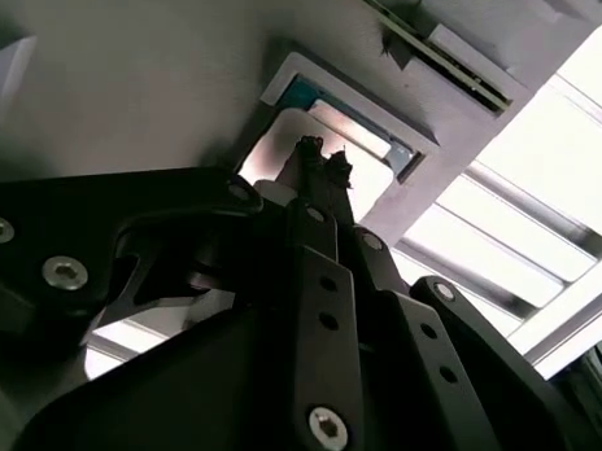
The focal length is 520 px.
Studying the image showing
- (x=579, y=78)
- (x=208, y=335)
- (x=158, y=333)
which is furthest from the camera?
(x=158, y=333)

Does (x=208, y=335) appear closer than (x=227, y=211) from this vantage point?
Yes

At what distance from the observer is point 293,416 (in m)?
0.062

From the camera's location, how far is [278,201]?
131 millimetres

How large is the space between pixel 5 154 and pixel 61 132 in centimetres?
2.3

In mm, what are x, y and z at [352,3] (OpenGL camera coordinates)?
(15, 65, -150)

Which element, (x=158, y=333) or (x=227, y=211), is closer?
(x=227, y=211)

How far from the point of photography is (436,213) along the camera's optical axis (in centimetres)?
20.0

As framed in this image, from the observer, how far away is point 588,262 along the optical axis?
8.46 inches

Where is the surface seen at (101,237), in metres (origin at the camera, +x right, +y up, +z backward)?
(-0.033, -0.002, -0.082)

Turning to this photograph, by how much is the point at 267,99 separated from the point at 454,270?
0.112m

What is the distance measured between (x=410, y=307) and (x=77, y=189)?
66mm

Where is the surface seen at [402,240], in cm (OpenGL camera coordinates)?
(4.0, -0.6, -20.7)

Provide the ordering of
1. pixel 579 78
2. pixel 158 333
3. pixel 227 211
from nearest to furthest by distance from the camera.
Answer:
pixel 227 211
pixel 579 78
pixel 158 333

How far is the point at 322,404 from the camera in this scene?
67 mm

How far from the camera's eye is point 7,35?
149mm

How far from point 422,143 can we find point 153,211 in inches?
3.81

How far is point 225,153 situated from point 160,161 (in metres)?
0.023

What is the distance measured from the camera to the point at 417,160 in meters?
0.167

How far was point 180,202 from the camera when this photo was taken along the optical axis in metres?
0.101

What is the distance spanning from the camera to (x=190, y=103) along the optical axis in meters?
0.165

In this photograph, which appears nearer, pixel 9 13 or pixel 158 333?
pixel 9 13

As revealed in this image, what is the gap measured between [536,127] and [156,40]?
130 millimetres
